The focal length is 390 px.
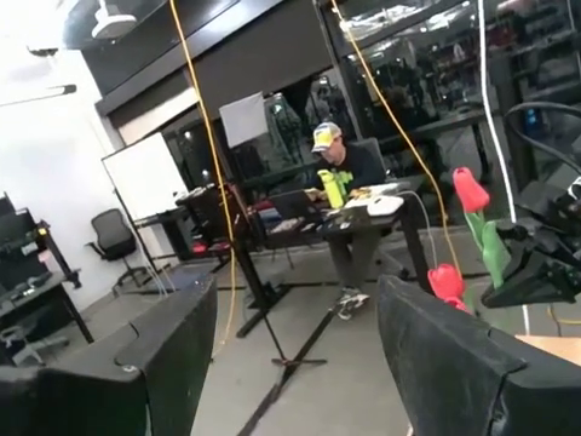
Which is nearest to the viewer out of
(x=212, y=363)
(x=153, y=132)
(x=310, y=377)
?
(x=310, y=377)

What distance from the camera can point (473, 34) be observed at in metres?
2.999

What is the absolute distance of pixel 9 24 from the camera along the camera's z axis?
2.940 metres

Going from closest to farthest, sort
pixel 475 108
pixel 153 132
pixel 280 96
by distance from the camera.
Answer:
pixel 475 108
pixel 280 96
pixel 153 132

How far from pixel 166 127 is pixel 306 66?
1884 mm

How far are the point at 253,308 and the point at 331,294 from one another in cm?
68.1

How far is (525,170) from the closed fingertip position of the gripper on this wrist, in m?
0.994

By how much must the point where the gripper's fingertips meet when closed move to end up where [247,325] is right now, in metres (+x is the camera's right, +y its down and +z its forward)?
(-0.341, 0.810, 2.899)

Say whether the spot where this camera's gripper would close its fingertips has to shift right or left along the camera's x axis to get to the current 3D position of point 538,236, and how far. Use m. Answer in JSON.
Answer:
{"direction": "right", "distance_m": 0.254}

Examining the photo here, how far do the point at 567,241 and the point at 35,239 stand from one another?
9.047 feet

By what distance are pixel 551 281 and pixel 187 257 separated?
4.849 metres

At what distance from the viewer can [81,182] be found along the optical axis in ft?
15.681

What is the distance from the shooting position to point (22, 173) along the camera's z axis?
4.355 m

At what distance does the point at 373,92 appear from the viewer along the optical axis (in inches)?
132.95

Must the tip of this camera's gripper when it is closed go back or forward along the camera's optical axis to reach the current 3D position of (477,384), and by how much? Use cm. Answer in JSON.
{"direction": "back", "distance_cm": 4.4}

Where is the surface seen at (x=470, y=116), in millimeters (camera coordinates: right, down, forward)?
(1373, -776, 3092)

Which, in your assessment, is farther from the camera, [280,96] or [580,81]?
[280,96]

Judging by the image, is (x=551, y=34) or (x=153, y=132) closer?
(x=551, y=34)

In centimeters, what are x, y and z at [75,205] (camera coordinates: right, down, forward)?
(-270.6, -16.1, 473.5)

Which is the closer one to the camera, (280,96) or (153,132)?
(280,96)

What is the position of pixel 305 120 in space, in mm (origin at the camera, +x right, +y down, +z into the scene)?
(133, -906, 3666)

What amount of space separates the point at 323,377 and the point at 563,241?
195.8 centimetres

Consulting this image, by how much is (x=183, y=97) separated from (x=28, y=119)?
1942 millimetres

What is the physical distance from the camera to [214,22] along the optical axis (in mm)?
3525

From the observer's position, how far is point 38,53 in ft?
11.891

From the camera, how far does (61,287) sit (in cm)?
264.6

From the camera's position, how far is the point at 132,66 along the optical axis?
419.9cm
